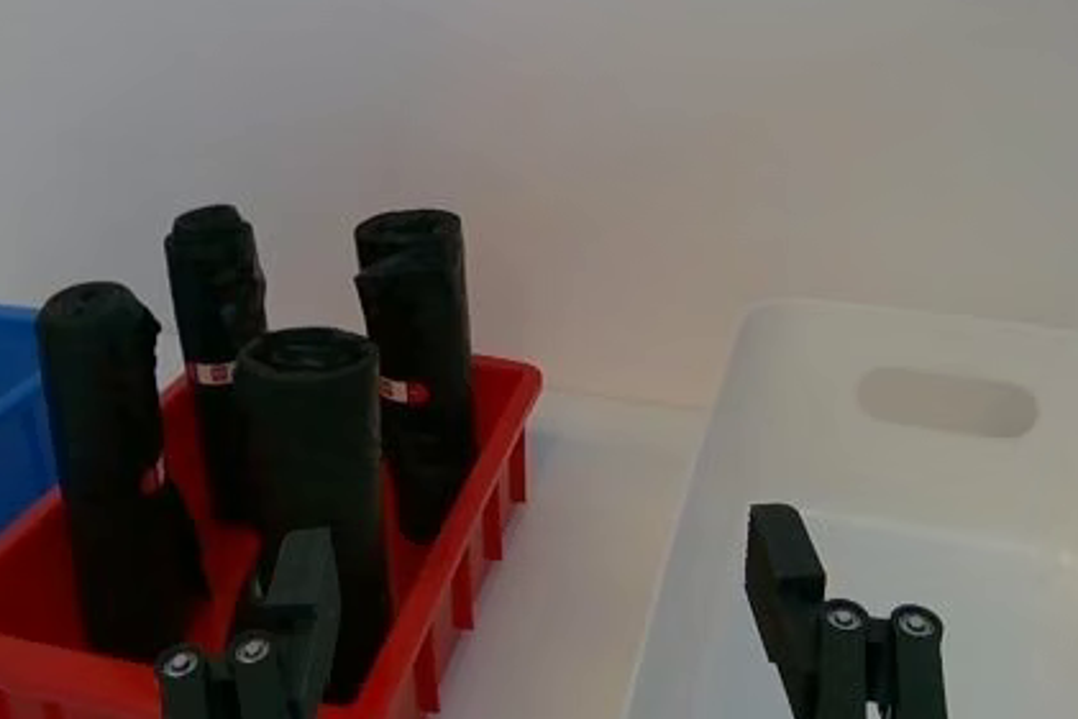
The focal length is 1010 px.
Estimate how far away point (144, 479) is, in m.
0.388
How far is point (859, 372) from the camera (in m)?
0.481
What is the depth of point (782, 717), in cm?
39.3
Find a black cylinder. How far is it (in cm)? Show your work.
Position in the image: (139, 571)
Opposite edges: (59, 482), (162, 463)
Span in the image = sqrt((162 - 59)**2 + (482 - 463)**2) = 105 px
Physical span ~ 3.8 cm
Depth = focal length * physical span / span in the image = 1010 * 3.8 / 105 = 36.6 cm
